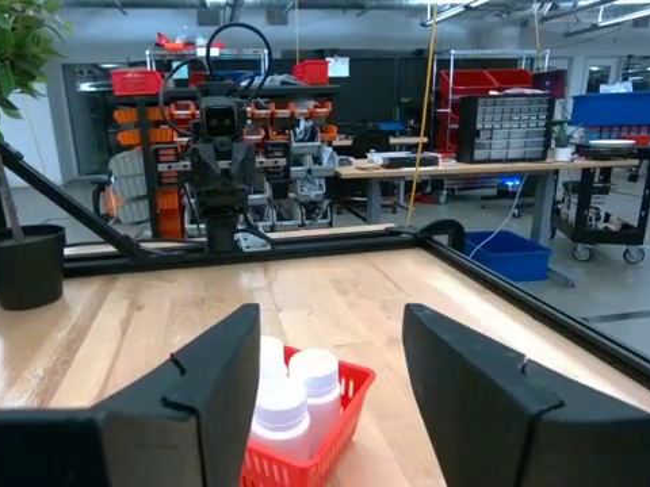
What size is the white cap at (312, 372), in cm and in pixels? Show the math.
Physical size ≈ 3.5 cm
Opposite edges: (289, 372), (337, 372)
Apparent size = 337 − 289 = 48 px
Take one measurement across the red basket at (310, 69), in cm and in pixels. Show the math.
Physical size ≈ 17.4 cm
Opposite edges: (293, 72), (327, 72)
Apparent size = 327 − 293 = 34 px
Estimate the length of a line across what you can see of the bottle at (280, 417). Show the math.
Physical size ≈ 4.7 cm
Opposite edges: (280, 378), (280, 453)
Apparent size = 453 − 378 = 75 px
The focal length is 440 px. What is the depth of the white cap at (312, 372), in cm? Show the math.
Distance from the camera = focal length × physical size / apparent size = 440 × 3.5 / 48 = 32.1 cm
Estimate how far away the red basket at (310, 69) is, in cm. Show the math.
Distance from the camera = focal length × physical size / apparent size = 440 × 17.4 / 34 = 225.2 cm
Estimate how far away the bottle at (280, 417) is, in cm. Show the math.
Distance from the camera = focal length × physical size / apparent size = 440 × 4.7 / 75 = 27.6 cm
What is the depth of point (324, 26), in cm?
458.9
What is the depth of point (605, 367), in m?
0.417
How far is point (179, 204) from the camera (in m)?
2.635
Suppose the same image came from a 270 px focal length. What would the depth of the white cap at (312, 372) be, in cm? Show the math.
Distance from the camera = focal length × physical size / apparent size = 270 × 3.5 / 48 = 19.7 cm
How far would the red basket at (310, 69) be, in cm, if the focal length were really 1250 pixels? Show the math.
Distance from the camera = focal length × physical size / apparent size = 1250 × 17.4 / 34 = 639.7 cm
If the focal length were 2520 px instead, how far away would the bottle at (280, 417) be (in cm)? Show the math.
Distance from the camera = focal length × physical size / apparent size = 2520 × 4.7 / 75 = 157.9 cm
